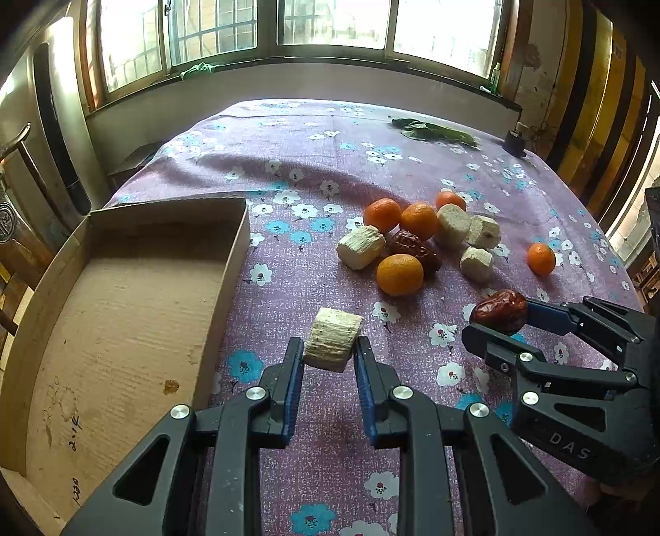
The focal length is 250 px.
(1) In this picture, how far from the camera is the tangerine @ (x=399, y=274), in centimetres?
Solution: Relative to the camera, the tangerine @ (x=399, y=274) sits at a depth of 16.8 centimetres.
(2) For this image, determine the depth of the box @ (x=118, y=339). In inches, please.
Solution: The range from the camera to the box @ (x=118, y=339) is 5.4 inches.
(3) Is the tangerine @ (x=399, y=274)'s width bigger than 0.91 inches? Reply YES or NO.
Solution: YES
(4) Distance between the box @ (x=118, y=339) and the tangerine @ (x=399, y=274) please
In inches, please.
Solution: The real-world distance between the box @ (x=118, y=339) and the tangerine @ (x=399, y=274) is approximately 8.4 inches.
